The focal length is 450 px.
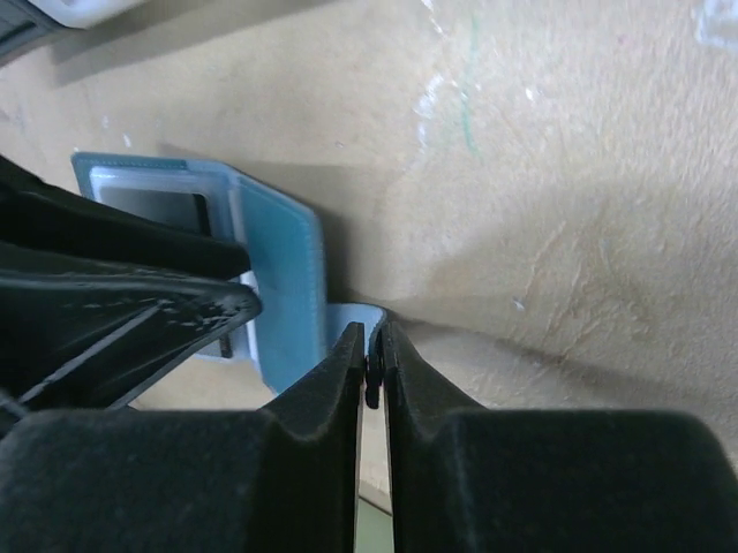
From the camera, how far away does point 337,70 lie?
0.477ft

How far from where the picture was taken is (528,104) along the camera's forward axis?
0.374 ft

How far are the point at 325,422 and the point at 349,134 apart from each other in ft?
0.355

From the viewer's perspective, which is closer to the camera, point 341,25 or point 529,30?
point 529,30

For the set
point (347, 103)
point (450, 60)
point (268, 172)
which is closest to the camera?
point (450, 60)

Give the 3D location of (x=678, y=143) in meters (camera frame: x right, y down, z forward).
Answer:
(0.066, -0.031, 0.098)

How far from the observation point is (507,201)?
126 mm

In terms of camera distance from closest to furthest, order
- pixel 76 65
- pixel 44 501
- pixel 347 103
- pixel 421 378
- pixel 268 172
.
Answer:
pixel 44 501 < pixel 421 378 < pixel 347 103 < pixel 268 172 < pixel 76 65

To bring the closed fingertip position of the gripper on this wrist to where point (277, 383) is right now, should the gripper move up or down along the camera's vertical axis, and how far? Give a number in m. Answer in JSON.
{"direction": "down", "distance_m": 0.030}

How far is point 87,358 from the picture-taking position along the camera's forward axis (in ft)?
0.499

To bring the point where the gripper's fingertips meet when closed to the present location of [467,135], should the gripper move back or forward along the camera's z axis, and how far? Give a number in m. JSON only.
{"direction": "back", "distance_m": 0.023}

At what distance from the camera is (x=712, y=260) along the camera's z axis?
102 millimetres

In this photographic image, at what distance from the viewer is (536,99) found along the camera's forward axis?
11.2 cm

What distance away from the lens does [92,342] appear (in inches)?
5.97

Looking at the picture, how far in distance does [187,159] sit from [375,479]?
17.0cm

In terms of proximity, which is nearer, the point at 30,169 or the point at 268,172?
the point at 268,172

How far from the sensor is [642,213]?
0.107 meters

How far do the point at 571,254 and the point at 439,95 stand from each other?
57mm

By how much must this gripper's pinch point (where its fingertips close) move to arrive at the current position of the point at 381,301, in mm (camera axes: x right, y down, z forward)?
(3, -9, 21)

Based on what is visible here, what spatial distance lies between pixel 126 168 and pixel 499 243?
6.64 inches

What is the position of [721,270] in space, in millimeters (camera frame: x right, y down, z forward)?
(78, -3, 102)

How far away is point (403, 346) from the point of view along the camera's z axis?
4.65 inches

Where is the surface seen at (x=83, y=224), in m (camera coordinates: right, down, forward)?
(-0.108, -0.022, 0.164)

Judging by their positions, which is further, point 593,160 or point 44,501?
point 593,160

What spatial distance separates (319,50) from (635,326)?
0.413ft

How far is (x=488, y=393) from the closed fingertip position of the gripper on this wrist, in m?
0.046

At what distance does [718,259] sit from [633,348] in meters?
0.031
